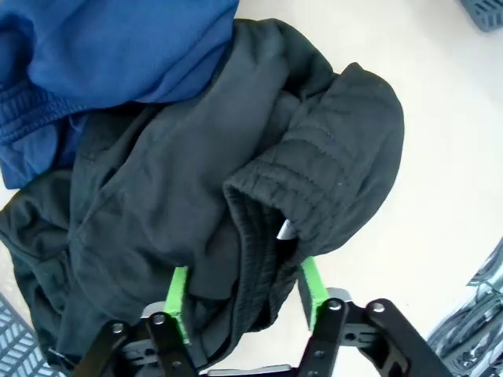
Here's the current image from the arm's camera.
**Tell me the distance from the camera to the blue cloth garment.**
Around 0.096 m.

